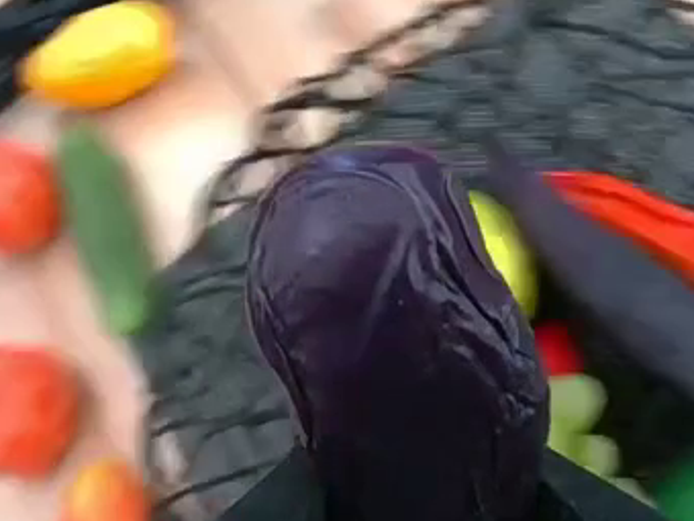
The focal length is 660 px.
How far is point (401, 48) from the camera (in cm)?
40.8
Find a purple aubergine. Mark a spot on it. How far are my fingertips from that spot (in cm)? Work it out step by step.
Where the fingertips would meet: pixel (432, 460), depth ≈ 10.9 cm
Purple aubergine: pixel (403, 364), depth ≈ 8.4 cm
Forward = object depth - fingertip depth = 8.4 - 10.9 = -2.5 cm
Right of the fingertips ≈ -0.6 cm
Down from the fingertips ≈ -1.6 cm
Distance = √(forward² + right² + down²) = √((-2.5)² + (-0.6)² + (-1.6)²) = 3.0 cm
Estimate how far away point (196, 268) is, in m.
0.41
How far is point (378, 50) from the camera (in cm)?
41.4
